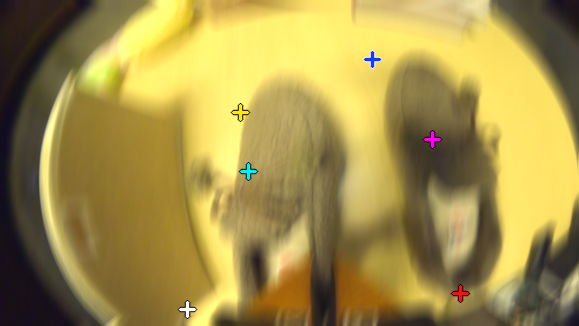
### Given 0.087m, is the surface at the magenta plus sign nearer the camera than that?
No.

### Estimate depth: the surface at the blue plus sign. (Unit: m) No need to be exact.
0.20m.

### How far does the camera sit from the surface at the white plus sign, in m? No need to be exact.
0.15m.

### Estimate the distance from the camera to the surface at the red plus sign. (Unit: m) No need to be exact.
0.08m.

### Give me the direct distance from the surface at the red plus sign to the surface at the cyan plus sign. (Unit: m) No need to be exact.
0.19m.

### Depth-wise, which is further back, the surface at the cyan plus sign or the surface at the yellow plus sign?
The surface at the yellow plus sign.

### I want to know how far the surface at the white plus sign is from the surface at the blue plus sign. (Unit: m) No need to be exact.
0.37m.

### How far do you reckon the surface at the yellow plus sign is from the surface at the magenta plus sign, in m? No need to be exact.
0.19m.

